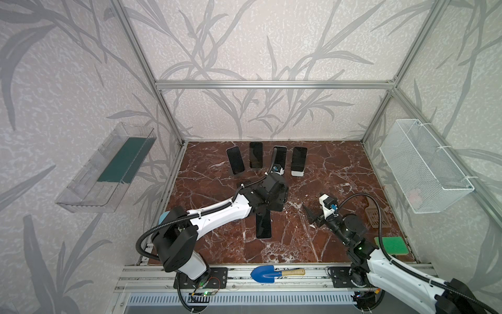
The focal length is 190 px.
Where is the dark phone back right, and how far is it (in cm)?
(297, 166), 104.7 cm
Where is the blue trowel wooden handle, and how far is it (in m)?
(267, 274), 0.784 m
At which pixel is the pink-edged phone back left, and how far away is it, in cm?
(234, 153), 99.1 cm
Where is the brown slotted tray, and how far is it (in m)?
(384, 222), 0.899 m
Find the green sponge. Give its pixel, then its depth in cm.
(396, 244), 82.6 cm
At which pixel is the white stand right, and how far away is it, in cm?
(294, 173), 107.5 cm
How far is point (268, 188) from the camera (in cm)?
63.0
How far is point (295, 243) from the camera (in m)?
0.846
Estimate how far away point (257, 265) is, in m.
0.799
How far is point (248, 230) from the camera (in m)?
0.884
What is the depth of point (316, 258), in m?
0.808
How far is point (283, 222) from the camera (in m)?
0.906
